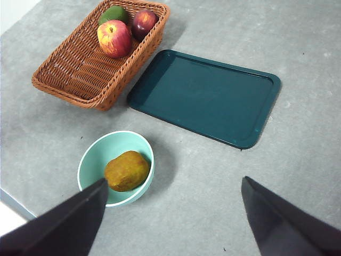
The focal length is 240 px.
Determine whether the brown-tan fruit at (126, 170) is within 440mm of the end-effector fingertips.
Yes.
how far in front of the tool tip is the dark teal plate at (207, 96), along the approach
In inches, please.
13.5in.
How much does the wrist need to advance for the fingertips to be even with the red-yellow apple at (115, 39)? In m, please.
0.419m.
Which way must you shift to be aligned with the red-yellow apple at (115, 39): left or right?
Left.
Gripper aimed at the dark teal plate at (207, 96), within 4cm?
No.
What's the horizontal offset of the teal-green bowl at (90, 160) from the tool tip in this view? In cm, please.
13.5cm to the left.
